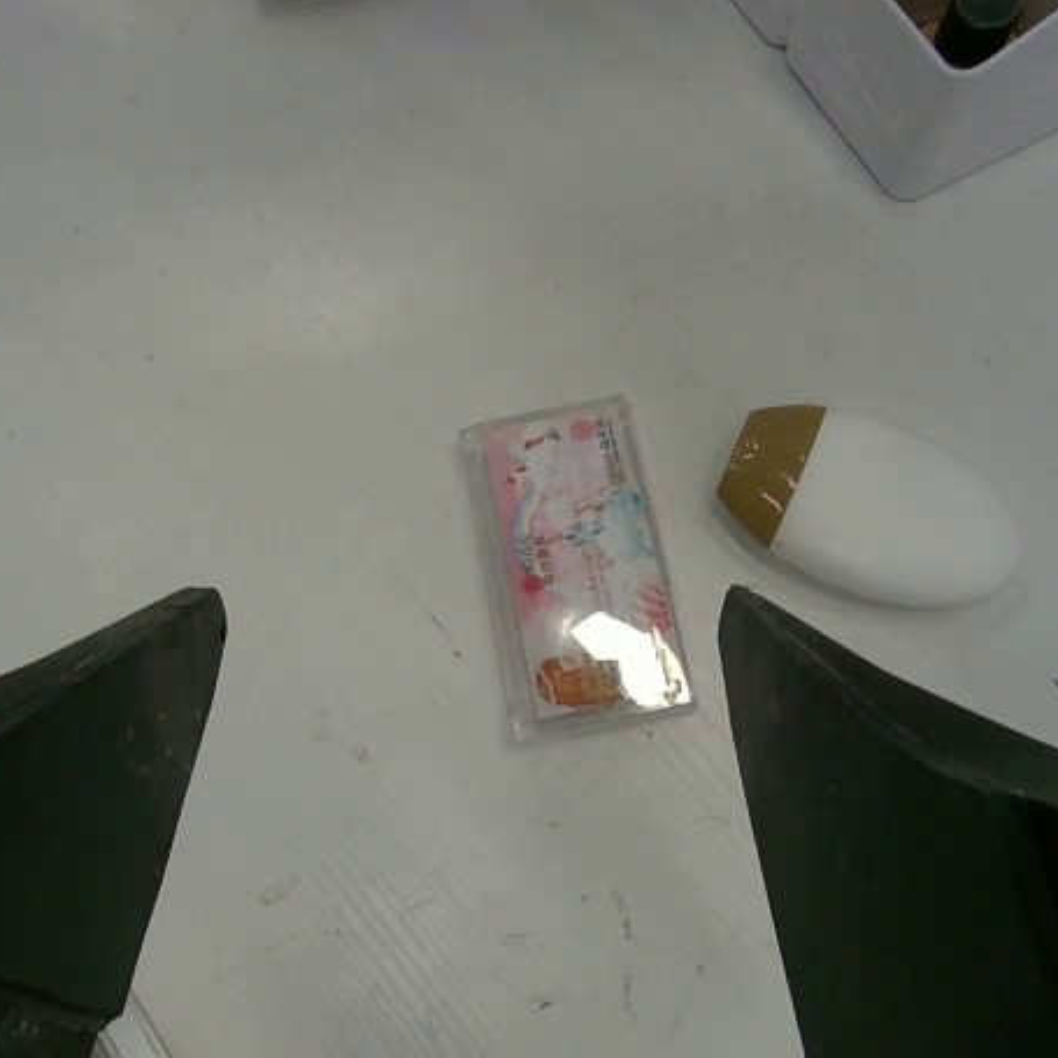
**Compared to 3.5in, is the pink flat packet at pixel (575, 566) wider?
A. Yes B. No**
B

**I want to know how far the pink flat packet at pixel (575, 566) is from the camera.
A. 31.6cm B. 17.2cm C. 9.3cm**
A

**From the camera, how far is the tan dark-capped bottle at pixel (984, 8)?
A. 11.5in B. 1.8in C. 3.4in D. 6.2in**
A

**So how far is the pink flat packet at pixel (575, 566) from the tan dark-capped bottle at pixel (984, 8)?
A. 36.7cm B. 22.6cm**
B

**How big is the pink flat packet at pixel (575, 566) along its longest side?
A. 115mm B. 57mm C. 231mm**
A

